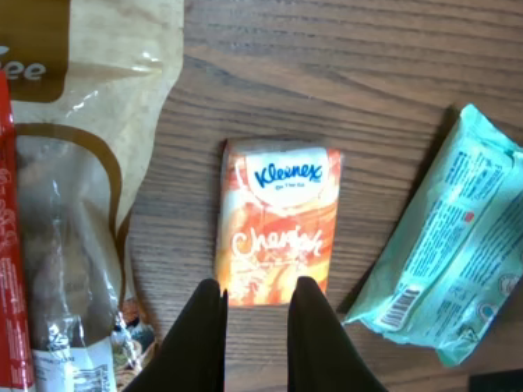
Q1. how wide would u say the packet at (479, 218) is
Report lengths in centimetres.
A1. Probably around 6.9 centimeters.

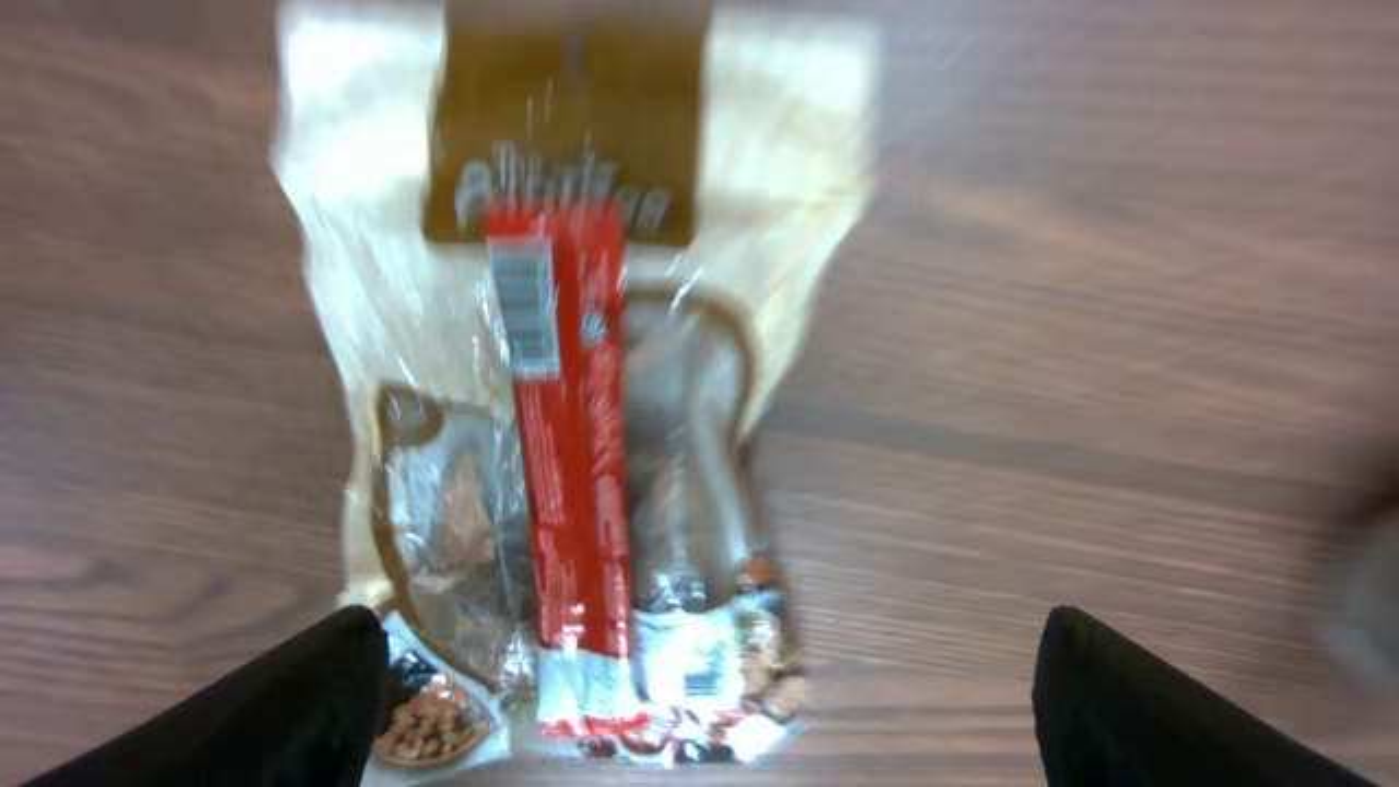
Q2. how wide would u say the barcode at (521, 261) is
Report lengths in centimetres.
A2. Probably around 1.4 centimeters.

